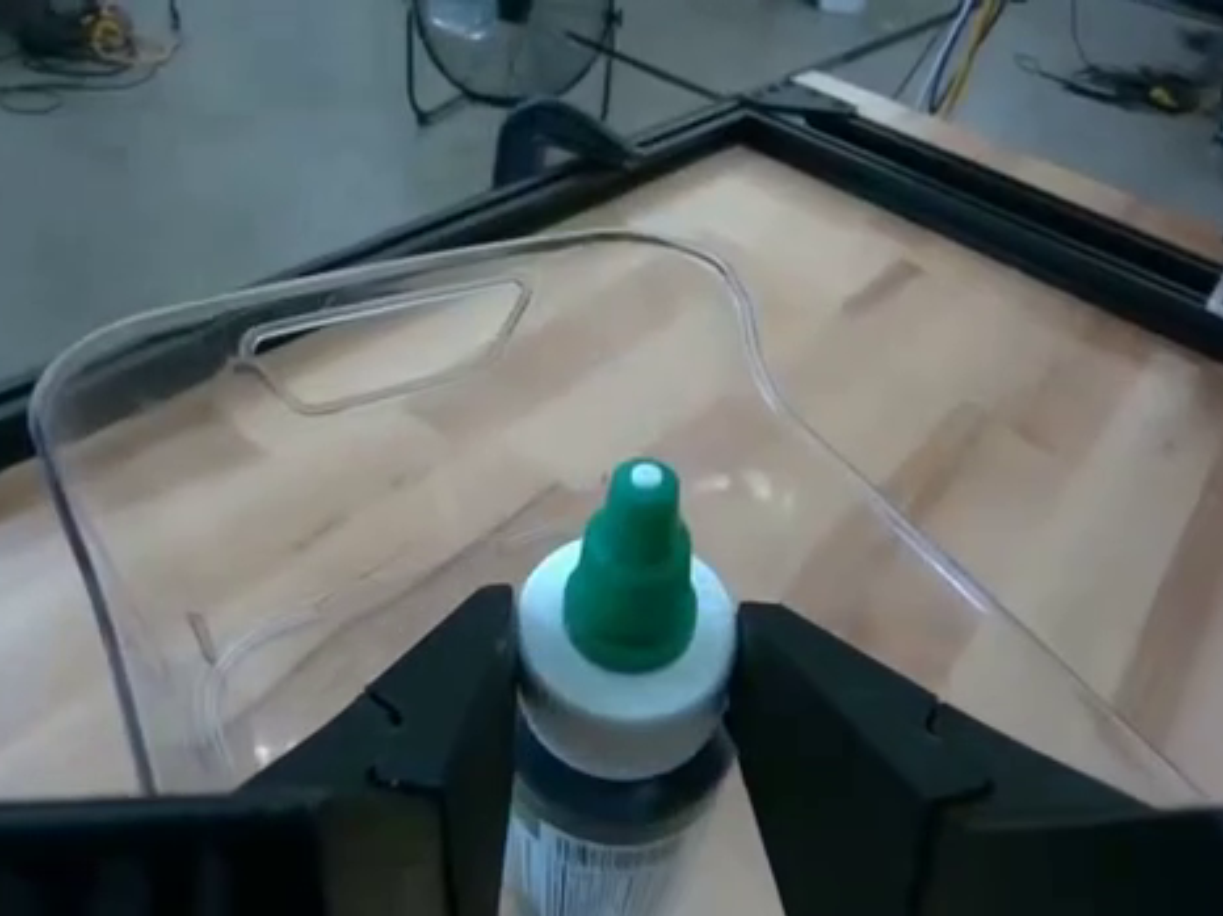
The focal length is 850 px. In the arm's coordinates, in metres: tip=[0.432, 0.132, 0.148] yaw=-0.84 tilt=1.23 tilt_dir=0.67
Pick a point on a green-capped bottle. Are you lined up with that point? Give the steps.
Green-capped bottle: at (623, 688)
Where the gripper would land if it went straight down: (634, 629)
Gap right in the picture ≈ -0.003 m
Gap up in the picture ≈ -0.011 m
Picture right, in the arm's axes = (cos(yaw), sin(yaw)) = (cos(-0.84), sin(-0.84)) = (0.667, -0.745)
Picture up, in the arm's axes = (-sin(yaw), cos(yaw)) = (0.745, 0.667)
Move = gap right × picture right + gap up × picture up = -0.003 × (0.667, -0.745) + (-0.011) × (0.745, 0.667) = (-0.010, -0.005) m
Goal = tip + move = (0.432, 0.132) + (-0.010, -0.005) = (0.422, 0.127) m
Distance to move = √((-0.010)² + (-0.005)²) = 0.011 m
Lined up (within 0.02 m)? 0.011 < 0.02, so yes
